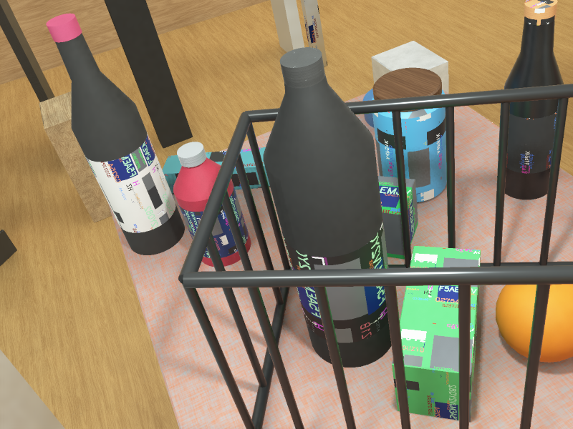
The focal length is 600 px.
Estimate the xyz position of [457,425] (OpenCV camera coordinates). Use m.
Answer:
(0.149, 0.185, 0.526)

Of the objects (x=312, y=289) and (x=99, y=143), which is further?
(x=99, y=143)

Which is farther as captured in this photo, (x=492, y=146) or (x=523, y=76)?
(x=492, y=146)

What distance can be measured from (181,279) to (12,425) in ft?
2.142

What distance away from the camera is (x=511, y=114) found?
66.1 centimetres

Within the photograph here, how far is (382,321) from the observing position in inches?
22.25

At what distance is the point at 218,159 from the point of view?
33.09 inches

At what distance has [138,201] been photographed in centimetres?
71.9

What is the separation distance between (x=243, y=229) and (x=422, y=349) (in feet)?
0.959

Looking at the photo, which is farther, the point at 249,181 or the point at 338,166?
the point at 249,181

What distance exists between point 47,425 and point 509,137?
0.894m

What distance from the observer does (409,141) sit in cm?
68.7

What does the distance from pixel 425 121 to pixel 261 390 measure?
339 mm

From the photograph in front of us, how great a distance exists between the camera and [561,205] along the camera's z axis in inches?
27.66

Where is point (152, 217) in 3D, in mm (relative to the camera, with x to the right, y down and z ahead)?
(-164, 3, 738)

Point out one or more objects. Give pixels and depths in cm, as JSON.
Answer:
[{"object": "jar", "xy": [415, 131], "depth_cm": 67.8}, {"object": "box", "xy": [436, 336], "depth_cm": 51.1}, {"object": "bottle", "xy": [533, 115], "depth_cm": 64.5}]

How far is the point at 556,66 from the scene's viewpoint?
0.626 metres

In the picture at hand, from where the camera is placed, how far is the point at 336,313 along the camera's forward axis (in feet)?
1.766
